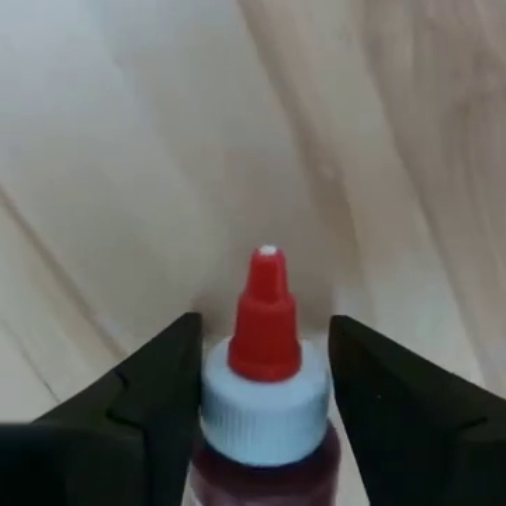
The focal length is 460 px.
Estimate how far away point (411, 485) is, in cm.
6.9
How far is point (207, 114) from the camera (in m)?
0.098
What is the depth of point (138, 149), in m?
0.099
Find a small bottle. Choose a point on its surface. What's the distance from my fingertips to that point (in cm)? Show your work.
Where the fingertips would meet: pixel (269, 334), depth ≈ 10.9 cm
Small bottle: pixel (266, 458), depth ≈ 8.6 cm
Ahead = object depth − fingertip depth = 8.6 − 10.9 = -2.3 cm
Right of the fingertips ≈ -0.3 cm
Down from the fingertips ≈ 2.0 cm
Straight-line distance = √(ahead² + right² + down²) = √((-2.3)² + (-0.3)² + 2.0²) = 3.1 cm
